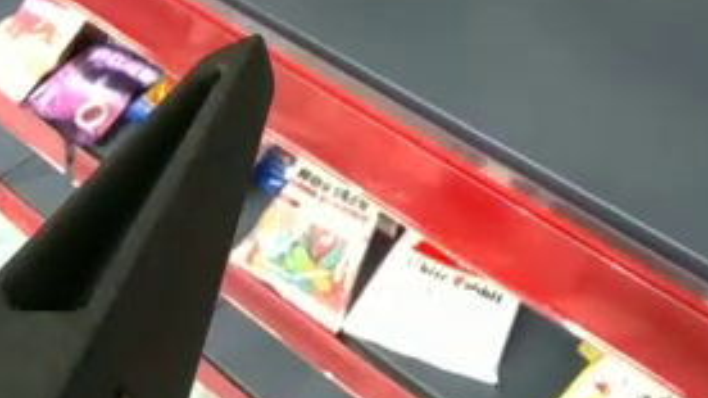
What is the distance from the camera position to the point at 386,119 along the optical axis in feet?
1.028

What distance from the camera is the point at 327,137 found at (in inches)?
13.20

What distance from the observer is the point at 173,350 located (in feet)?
0.337

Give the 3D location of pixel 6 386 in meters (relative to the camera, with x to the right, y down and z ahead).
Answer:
(-0.028, 0.015, 0.081)

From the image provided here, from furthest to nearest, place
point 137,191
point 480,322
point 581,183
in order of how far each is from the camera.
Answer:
1. point 480,322
2. point 581,183
3. point 137,191

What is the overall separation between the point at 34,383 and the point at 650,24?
0.937 ft

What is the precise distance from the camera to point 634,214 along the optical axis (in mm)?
267

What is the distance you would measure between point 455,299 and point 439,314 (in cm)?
1.7

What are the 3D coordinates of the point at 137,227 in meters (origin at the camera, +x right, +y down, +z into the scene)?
(-0.022, 0.003, 0.096)

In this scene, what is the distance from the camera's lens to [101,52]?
3.132 feet

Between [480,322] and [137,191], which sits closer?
[137,191]

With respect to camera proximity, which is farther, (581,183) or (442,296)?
(442,296)

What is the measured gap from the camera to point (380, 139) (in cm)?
31.6

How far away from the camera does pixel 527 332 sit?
0.693 metres

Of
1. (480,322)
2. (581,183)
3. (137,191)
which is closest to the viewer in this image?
(137,191)

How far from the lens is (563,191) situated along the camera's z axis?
0.917ft

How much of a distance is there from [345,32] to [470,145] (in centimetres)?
7.6

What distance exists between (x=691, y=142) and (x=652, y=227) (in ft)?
0.129

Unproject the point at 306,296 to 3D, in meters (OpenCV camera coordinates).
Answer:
(-0.035, 0.081, 0.752)

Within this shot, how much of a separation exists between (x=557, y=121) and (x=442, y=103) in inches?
1.69

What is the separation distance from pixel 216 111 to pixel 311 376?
1.062 metres

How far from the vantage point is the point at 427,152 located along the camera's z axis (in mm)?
304
